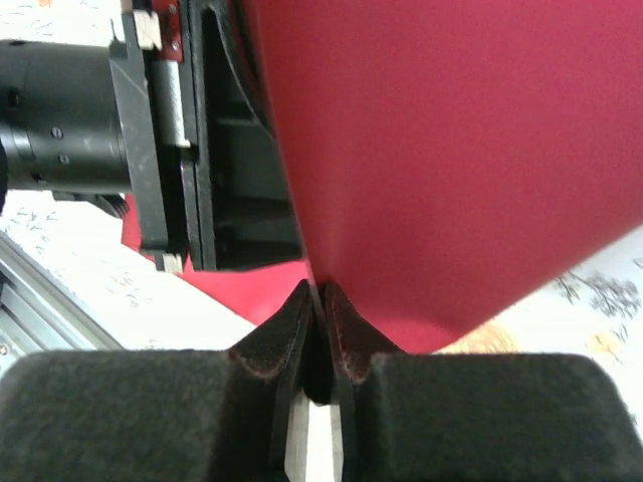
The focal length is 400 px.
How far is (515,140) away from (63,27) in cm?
32.4

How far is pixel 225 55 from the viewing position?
0.415 feet

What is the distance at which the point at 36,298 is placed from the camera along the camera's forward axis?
354 millimetres

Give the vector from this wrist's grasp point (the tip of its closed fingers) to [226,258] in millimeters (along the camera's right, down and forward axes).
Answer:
(-39, -11, 15)

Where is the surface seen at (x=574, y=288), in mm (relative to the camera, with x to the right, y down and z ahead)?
(113, 22, 177)

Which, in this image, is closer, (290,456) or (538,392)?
(538,392)

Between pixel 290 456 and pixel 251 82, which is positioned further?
pixel 251 82

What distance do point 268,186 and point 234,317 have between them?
12.9cm

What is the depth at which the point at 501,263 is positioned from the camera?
176 millimetres

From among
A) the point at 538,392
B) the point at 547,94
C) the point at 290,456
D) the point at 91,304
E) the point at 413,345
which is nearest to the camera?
the point at 538,392

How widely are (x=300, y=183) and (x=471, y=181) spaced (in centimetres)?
7.3

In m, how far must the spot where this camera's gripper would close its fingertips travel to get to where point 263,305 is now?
0.105

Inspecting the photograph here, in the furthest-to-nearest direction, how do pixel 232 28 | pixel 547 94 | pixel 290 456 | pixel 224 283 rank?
pixel 224 283 > pixel 547 94 > pixel 232 28 > pixel 290 456

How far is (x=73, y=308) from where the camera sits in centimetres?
33.4

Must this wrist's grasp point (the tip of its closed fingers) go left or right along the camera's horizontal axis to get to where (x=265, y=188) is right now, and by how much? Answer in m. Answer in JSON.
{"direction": "left", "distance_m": 0.022}

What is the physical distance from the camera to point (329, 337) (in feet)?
0.299

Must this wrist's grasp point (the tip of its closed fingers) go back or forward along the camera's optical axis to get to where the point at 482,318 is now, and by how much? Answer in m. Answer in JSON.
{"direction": "forward", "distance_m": 0.039}

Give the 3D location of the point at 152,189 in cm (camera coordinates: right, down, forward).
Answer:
(-5.9, -1.7, 13.6)

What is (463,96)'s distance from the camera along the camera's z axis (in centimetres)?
16.3

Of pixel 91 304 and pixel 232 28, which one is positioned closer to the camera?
pixel 232 28

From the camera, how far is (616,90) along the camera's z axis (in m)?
0.155

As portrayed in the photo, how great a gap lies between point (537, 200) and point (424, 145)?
0.178 feet

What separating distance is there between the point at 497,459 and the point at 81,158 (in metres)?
0.153

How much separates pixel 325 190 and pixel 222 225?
0.044 m

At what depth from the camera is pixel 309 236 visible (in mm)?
166

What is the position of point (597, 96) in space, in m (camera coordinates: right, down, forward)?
(0.109, -0.057, 0.156)

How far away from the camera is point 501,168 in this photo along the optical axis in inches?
6.57
